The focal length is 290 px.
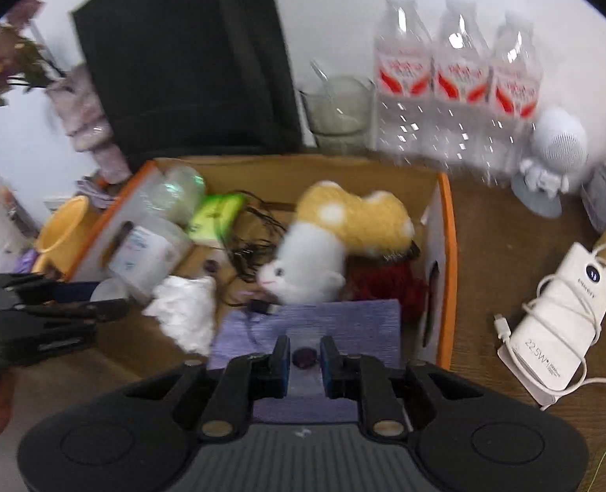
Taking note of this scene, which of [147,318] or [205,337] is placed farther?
[147,318]

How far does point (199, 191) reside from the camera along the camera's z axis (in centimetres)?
30.7

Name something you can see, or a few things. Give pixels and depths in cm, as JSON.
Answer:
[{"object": "purple cloth", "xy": [343, 324], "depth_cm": 19.5}]

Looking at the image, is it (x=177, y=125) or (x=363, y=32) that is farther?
(x=177, y=125)

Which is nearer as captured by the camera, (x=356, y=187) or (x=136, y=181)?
(x=356, y=187)

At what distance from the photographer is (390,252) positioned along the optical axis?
229 mm

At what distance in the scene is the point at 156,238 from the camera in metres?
0.26

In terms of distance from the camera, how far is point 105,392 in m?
0.21

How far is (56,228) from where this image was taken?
29.9 cm

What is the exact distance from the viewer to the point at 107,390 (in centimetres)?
21.1

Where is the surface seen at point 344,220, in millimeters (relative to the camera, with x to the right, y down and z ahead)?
(32, -21, 229)

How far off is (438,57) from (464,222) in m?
0.18

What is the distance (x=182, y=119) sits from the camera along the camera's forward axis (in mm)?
303

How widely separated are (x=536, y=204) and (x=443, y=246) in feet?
0.72

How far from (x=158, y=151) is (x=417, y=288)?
362 mm

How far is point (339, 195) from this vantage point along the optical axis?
0.24 meters

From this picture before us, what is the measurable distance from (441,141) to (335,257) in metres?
0.23

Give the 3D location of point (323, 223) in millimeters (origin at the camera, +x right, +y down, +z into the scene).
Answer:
(16, -18, 230)
